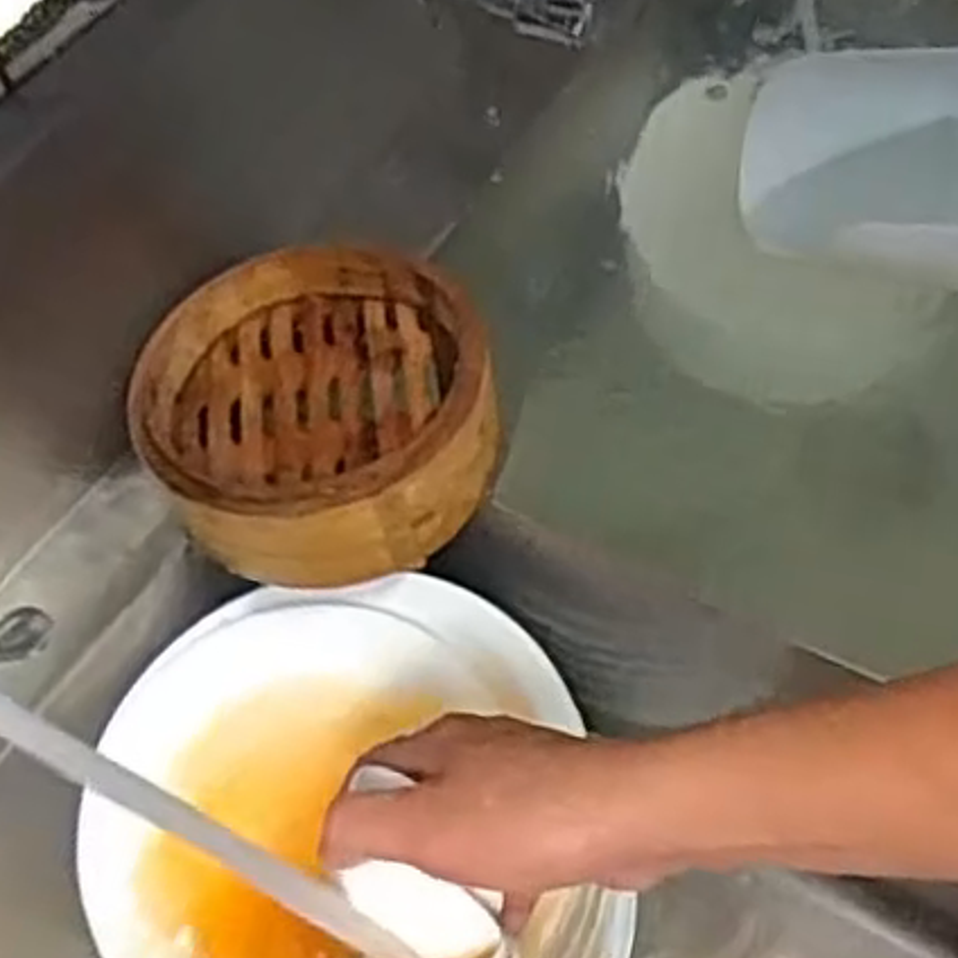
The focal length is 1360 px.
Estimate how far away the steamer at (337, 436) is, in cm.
66.3
